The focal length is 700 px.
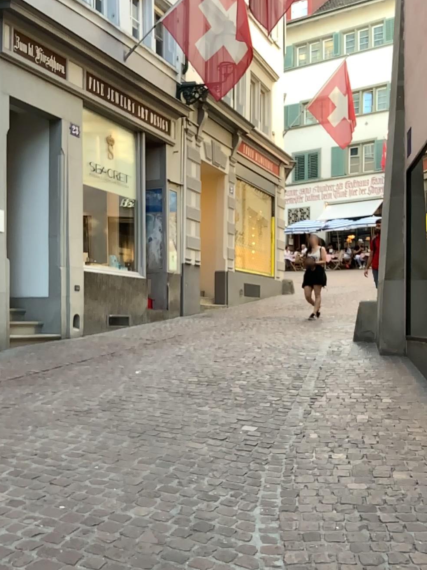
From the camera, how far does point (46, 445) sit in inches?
162

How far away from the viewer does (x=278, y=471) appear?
3811mm

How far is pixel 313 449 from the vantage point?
423 centimetres

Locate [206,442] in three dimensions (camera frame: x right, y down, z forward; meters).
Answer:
(-0.04, 0.99, 4.34)

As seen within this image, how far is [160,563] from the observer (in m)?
2.67

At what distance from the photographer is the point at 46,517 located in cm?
305

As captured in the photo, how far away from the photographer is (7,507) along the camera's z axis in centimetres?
315

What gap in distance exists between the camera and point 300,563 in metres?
2.70

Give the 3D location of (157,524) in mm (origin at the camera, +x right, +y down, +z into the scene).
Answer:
(-248, 1059, 3044)

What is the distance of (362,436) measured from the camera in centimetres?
446

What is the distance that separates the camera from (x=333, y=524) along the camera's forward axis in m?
3.07
